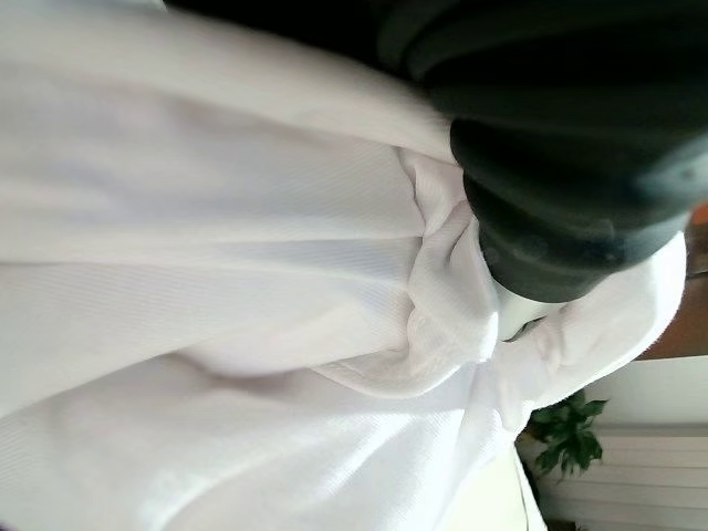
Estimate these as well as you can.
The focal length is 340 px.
- Ranking the spot at pixel (412, 284) and the spot at pixel (614, 212) by distance from the camera, which comes out farther?
- The spot at pixel (412, 284).
- does the spot at pixel (292, 343) sit closer to the lens than the spot at pixel (543, 147) does
(yes/no)
- No.
- Range to the spot at pixel (257, 80) (cm)?
- 7.7 cm.
